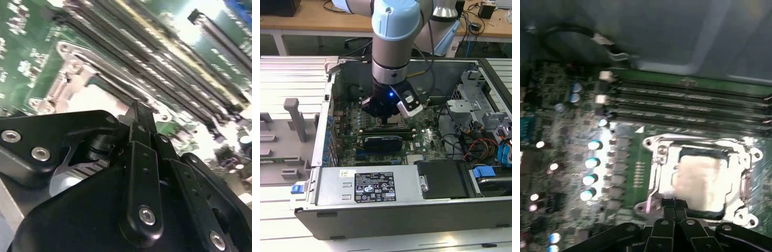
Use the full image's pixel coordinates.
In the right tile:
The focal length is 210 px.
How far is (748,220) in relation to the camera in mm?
165

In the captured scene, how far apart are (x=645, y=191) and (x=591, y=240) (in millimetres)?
83

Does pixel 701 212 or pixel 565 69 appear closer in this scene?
pixel 701 212

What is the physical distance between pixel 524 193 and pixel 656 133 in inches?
4.80

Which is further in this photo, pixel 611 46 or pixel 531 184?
pixel 531 184

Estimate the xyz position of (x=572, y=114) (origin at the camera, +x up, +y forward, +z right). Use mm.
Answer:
(10, 190, -65)

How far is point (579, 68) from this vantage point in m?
0.20

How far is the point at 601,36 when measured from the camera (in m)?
0.15

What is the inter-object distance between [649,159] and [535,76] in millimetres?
127

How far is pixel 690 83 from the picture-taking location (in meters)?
0.18

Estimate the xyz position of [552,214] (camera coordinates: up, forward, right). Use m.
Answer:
(-0.075, 0.179, -0.078)

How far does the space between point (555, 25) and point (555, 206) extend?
0.14 metres

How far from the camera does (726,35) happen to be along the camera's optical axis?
121 millimetres

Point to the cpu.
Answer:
(701,179)

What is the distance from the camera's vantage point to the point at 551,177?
184 millimetres

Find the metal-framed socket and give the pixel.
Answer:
(660, 158)

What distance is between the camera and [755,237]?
96 mm

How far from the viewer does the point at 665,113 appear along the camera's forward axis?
183 millimetres
